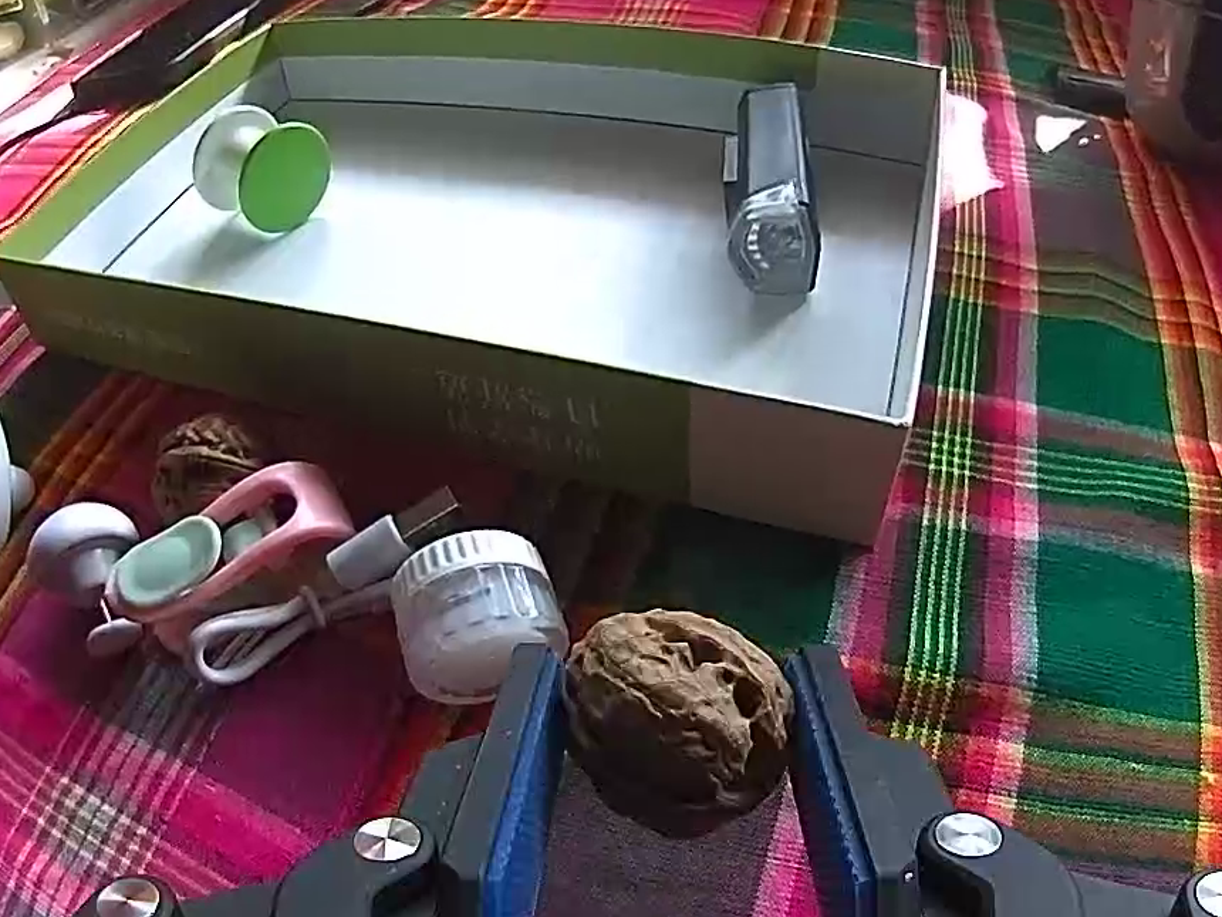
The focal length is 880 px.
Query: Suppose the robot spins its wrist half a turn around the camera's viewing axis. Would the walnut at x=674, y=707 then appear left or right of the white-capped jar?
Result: left
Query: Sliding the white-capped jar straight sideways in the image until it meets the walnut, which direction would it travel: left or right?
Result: right
